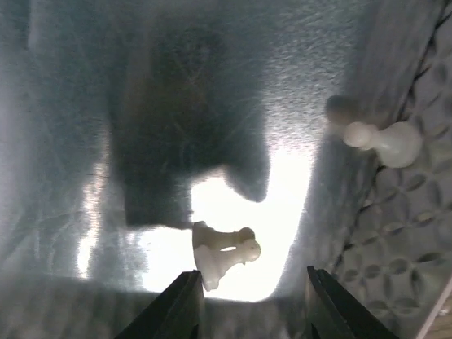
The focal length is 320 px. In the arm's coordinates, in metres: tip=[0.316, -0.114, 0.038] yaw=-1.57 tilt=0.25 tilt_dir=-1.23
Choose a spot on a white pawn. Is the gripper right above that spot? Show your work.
White pawn: at (398, 144)
Where the gripper would land: (239, 247)
Offset right in the picture ≈ 0.052 m
Offset up in the picture ≈ 0.037 m
Picture right, in the arm's axes = (cos(yaw), sin(yaw)) = (cos(-1.57), sin(-1.57)) = (0.001, -1.000)
Picture up, in the arm's axes = (-sin(yaw), cos(yaw)) = (1.000, 0.001)
Move = offset right × picture right + offset up × picture up = 0.052 × (0.001, -1.000) + 0.037 × (1.000, 0.001) = (0.037, -0.052) m
New position = tip + move = (0.316, -0.114) + (0.037, -0.052) = (0.353, -0.166) m
Length of the move = √(0.037² + (-0.052)²) = 0.064 m
Lined up (within 0.02 m)? 0.064 ≥ 0.02, so no
